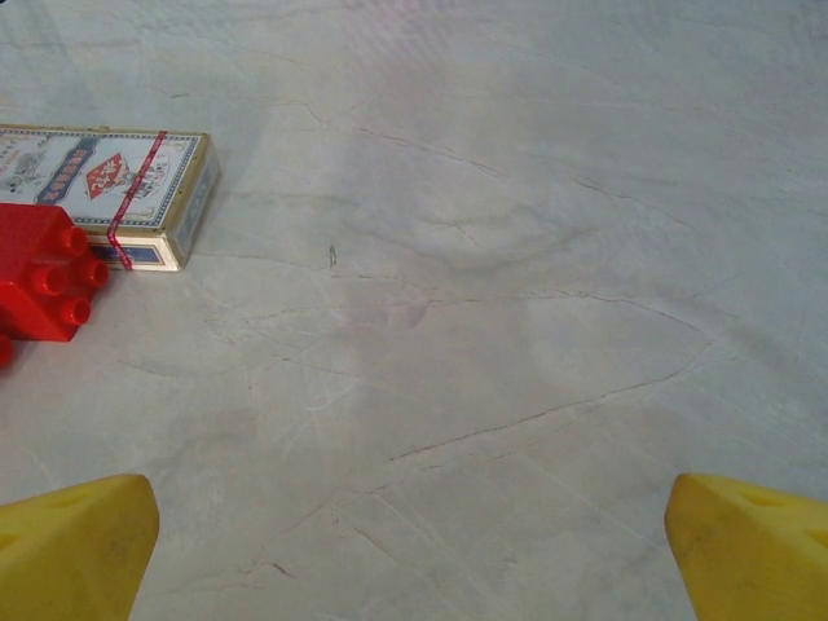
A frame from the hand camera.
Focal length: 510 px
Of the two upright gridlines in a rule-of-thirds overlay, which one, left or right, is more distant from the card box at (x=110, y=193)? Return JSON. Answer: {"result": "right"}
Does hugging the left side of the frame give more or less clearance from the red block at (x=44, y=278) than hugging the right side? Return JSON. Answer: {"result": "less"}
